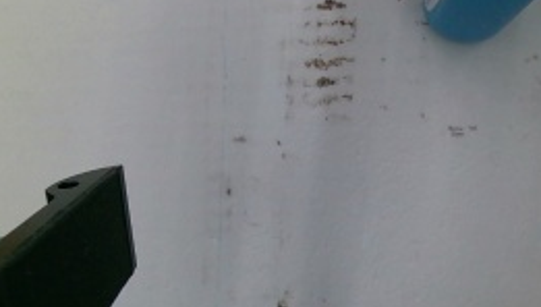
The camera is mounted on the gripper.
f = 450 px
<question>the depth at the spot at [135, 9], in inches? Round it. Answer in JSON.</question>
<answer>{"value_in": 11}</answer>
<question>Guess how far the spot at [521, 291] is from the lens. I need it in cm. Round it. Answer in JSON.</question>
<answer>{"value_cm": 24}</answer>
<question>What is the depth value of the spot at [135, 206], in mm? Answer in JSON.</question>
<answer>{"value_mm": 280}</answer>
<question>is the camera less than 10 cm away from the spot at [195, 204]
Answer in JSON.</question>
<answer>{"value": false}</answer>
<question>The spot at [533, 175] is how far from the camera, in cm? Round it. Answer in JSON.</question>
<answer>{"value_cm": 24}</answer>
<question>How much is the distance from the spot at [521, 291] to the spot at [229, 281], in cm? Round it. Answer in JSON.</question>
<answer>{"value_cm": 17}</answer>
